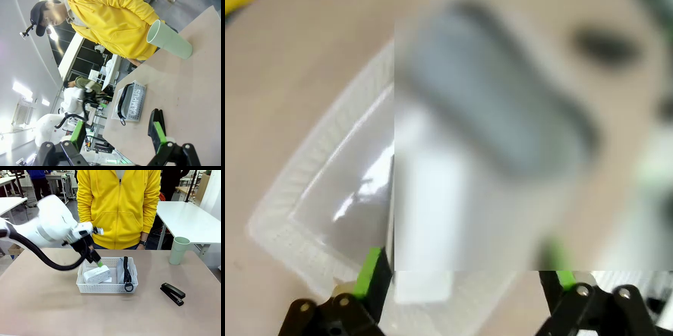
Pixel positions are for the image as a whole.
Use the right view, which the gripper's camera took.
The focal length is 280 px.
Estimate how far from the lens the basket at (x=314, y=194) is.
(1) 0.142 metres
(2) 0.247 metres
2
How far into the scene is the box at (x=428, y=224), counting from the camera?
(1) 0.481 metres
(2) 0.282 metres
2
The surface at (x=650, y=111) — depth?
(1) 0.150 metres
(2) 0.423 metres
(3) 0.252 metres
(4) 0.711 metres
2
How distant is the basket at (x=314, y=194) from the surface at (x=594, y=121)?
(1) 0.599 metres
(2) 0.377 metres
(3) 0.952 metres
2
